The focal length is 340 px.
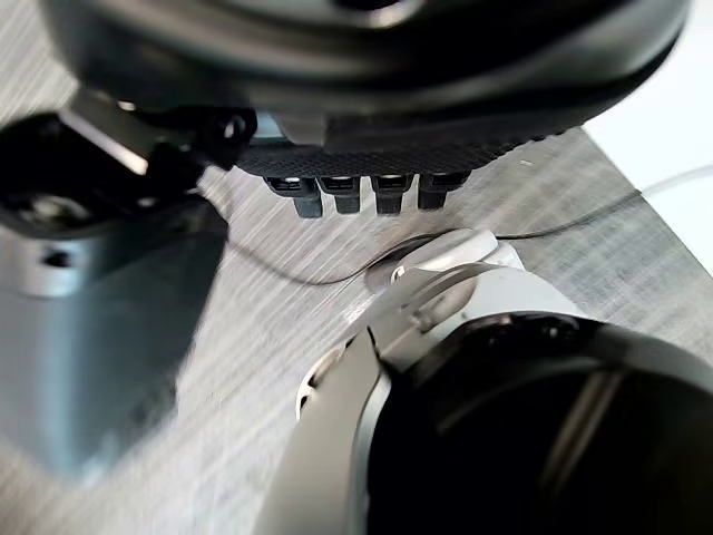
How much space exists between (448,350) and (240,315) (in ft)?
1.936

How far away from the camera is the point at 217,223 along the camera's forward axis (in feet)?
0.225

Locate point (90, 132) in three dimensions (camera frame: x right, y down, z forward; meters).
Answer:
(-0.039, -0.020, 0.047)

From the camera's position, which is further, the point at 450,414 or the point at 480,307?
the point at 480,307

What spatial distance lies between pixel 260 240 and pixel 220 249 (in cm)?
56.3

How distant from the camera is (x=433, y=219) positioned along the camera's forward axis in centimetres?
56.2

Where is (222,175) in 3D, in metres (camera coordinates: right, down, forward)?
(-0.253, -0.173, 0.606)

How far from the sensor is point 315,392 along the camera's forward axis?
0.121 meters

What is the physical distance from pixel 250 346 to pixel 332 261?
23.8 cm

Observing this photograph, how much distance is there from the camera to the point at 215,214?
0.203ft

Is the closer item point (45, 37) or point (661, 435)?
point (661, 435)

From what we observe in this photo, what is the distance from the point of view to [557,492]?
81 mm

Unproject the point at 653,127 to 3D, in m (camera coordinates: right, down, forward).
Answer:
(0.376, -0.186, 0.429)

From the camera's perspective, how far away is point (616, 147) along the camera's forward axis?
48.3cm

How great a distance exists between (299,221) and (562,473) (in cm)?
55.8

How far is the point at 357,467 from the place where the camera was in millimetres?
109

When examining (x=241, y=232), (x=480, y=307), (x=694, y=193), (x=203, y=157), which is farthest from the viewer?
(x=241, y=232)

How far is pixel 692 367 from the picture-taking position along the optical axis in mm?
104

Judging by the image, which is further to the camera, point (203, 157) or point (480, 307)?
point (480, 307)

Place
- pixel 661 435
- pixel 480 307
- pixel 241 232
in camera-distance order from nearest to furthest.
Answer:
pixel 661 435
pixel 480 307
pixel 241 232

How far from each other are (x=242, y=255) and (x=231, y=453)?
1.370ft

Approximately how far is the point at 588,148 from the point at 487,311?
0.507m

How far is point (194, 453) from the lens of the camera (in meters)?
0.715
